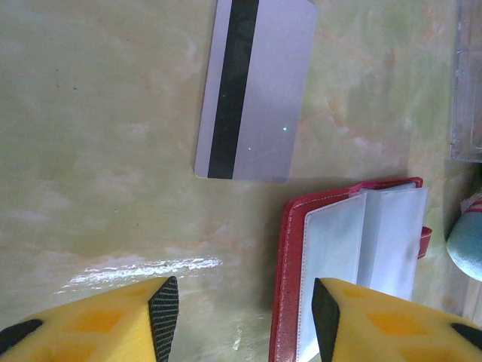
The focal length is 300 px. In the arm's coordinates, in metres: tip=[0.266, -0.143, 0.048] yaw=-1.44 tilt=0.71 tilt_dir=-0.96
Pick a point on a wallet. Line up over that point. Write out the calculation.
Wallet: pixel (355, 234)
Where the gripper would land: (190, 236)
Offset right in the image ≈ 0.103 m
Offset up in the image ≈ -0.019 m
Image right, in the arm's axes = (cos(yaw), sin(yaw)) = (cos(-1.44), sin(-1.44)) = (0.130, -0.991)
Image up, in the arm's axes = (-sin(yaw), cos(yaw)) = (0.991, 0.130)
Move = offset right × image right + offset up × image up = 0.103 × (0.130, -0.991) + (-0.019) × (0.991, 0.130) = (-0.005, -0.105) m
New position = tip + move = (0.266, -0.143) + (-0.005, -0.105) = (0.261, -0.248) m
Length of the move = √((-0.005)² + (-0.105)²) = 0.105 m
Lined up before moving (within 0.02 m)? 0.105 ≥ 0.02, so no
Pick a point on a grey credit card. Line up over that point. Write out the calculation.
Grey credit card: pixel (261, 43)
Where the gripper would land: (190, 236)
Offset right in the image ≈ 0.034 m
Offset up in the image ≈ 0.081 m
Image right, in the arm's axes = (cos(yaw), sin(yaw)) = (cos(-1.44), sin(-1.44)) = (0.130, -0.991)
Image up, in the arm's axes = (-sin(yaw), cos(yaw)) = (0.991, 0.130)
Move = offset right × image right + offset up × image up = 0.034 × (0.130, -0.991) + 0.081 × (0.991, 0.130) = (0.085, -0.023) m
New position = tip + move = (0.266, -0.143) + (0.085, -0.023) = (0.351, -0.166) m
Length of the move = √(0.085² + (-0.023)²) = 0.088 m
Lined up before moving (within 0.02 m)? 0.088 ≥ 0.02, so no
